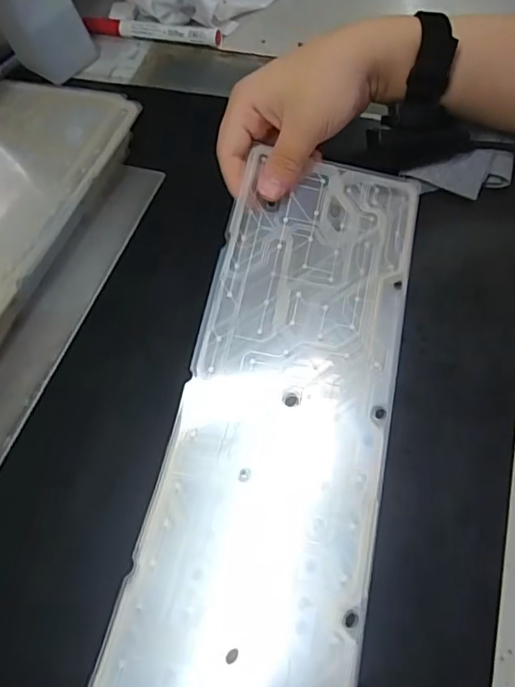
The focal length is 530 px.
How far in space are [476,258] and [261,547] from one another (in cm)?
22.2

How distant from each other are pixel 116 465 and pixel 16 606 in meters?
0.148

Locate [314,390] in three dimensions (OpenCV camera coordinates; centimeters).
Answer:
(3.7, 2.6, 32.8)

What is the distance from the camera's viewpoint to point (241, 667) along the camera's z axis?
28.7 centimetres

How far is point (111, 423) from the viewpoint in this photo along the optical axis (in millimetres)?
657

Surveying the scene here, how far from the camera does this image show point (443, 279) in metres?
0.337

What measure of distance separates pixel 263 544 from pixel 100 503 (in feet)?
1.305

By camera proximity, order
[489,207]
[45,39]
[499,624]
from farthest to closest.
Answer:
[45,39] > [489,207] > [499,624]

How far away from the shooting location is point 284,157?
1.074 feet

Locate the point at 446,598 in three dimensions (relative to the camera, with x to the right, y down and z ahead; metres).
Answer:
(0.097, 0.124, 0.277)

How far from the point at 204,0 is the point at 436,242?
0.315 meters

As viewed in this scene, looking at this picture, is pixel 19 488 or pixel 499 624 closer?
pixel 499 624

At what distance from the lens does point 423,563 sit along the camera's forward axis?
284mm

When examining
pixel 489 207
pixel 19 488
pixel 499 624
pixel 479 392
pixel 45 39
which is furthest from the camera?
pixel 19 488

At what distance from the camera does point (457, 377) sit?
315mm

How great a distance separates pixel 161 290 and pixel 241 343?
12.85 inches

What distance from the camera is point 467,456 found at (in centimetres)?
29.7

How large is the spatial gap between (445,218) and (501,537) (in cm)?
20.4

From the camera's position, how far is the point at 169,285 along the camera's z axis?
64.1 cm

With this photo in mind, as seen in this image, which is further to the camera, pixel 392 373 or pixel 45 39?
pixel 45 39

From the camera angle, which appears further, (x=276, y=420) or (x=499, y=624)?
(x=276, y=420)

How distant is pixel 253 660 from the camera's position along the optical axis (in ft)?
0.939

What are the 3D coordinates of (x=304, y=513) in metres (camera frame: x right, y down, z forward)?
(0.029, 0.088, 0.304)
